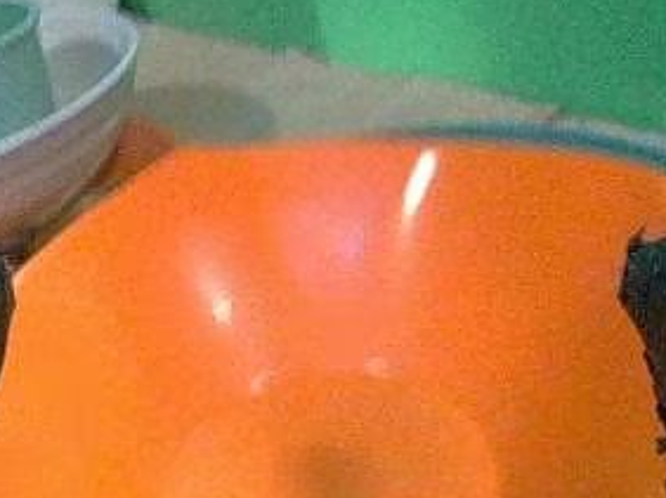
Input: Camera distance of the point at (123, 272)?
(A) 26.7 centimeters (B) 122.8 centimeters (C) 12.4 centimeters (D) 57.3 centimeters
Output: A
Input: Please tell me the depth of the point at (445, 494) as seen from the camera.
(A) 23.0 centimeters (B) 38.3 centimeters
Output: A
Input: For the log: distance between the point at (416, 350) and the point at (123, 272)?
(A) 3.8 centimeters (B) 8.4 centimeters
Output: B
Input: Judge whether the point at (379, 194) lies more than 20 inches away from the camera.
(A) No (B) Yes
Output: A
